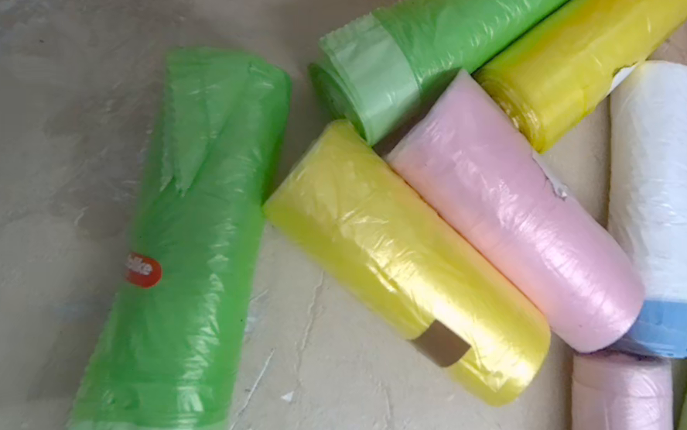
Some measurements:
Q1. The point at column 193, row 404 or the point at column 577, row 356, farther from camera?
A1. The point at column 577, row 356.

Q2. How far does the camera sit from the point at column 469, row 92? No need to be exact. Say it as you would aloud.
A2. Eight inches.

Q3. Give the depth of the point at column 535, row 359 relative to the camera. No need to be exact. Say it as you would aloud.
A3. Eight inches.

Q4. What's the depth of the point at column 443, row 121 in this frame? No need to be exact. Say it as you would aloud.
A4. Eight inches.

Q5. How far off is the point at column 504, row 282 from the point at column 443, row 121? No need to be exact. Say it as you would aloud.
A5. Three inches.

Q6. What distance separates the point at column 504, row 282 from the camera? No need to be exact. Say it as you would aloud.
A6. Nine inches.

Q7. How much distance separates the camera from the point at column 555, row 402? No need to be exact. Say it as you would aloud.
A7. Ten inches.

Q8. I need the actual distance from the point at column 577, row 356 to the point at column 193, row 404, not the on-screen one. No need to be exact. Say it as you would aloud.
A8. Seven inches.

